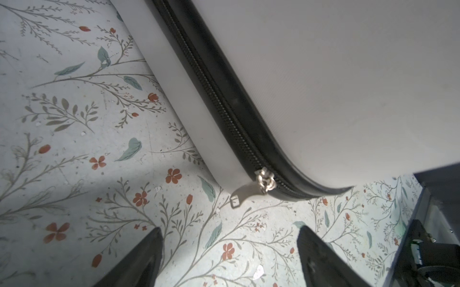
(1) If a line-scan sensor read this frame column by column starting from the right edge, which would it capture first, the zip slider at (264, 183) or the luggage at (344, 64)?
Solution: the luggage
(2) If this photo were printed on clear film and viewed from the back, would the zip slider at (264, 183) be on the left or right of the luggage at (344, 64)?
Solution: right
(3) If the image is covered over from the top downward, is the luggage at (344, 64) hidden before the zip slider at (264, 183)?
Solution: yes
